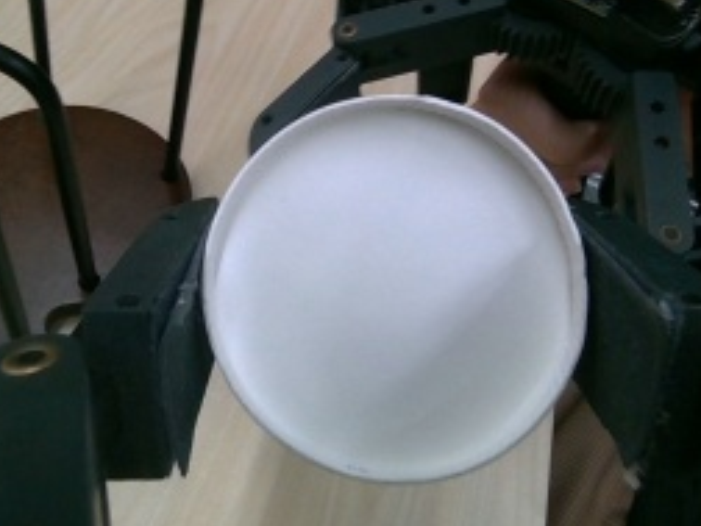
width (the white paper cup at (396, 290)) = 5.2 cm.
